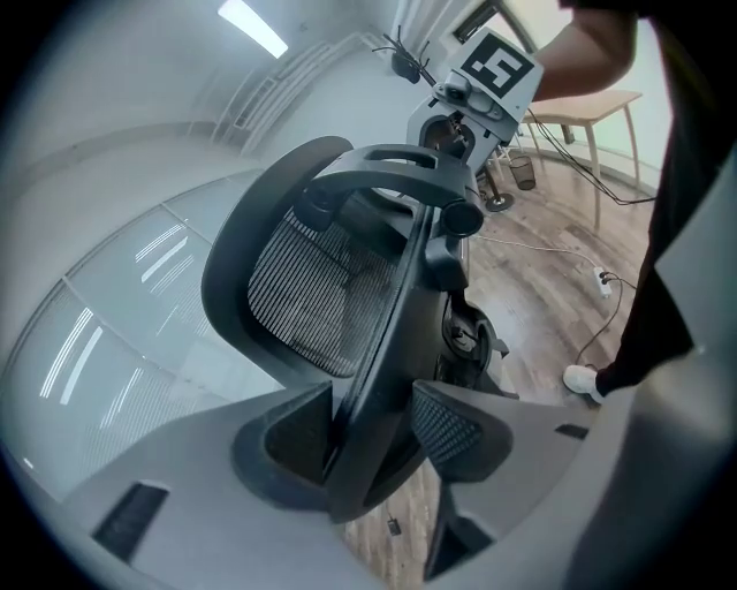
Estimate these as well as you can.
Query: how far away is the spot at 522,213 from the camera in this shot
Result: ~102.6cm.
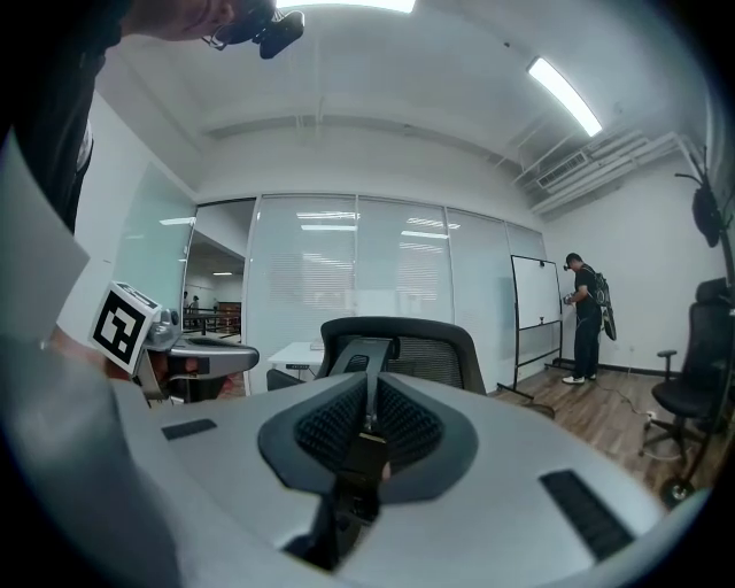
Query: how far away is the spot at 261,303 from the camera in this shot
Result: ~146.7cm.
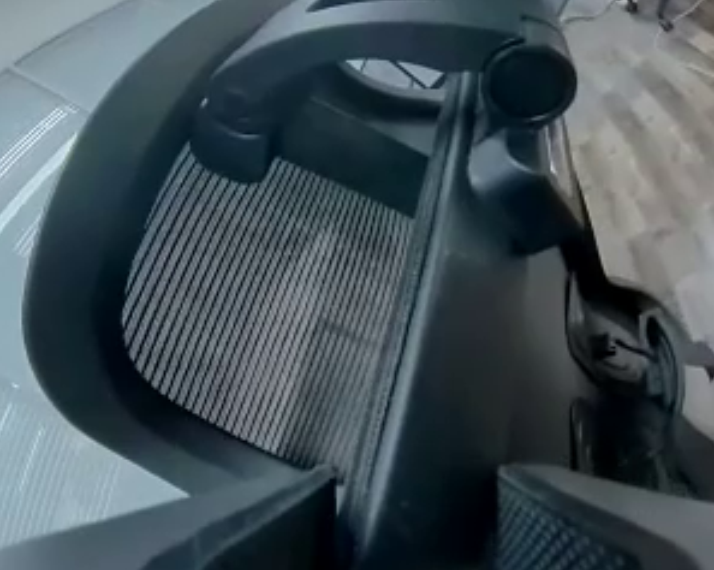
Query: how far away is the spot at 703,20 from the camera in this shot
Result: ~87.4cm.
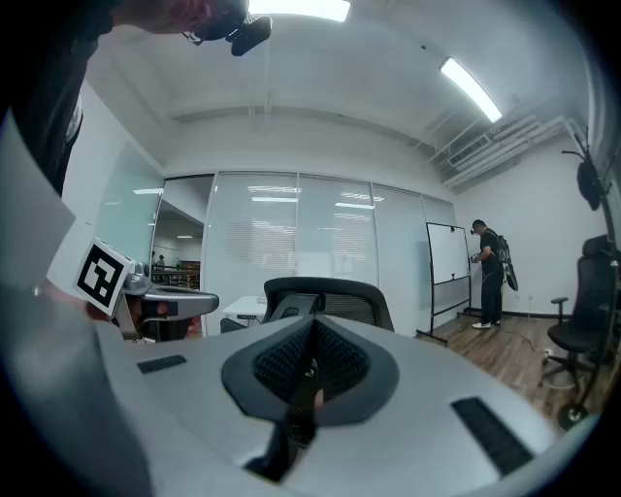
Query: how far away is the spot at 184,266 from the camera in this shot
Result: ~234.0cm.
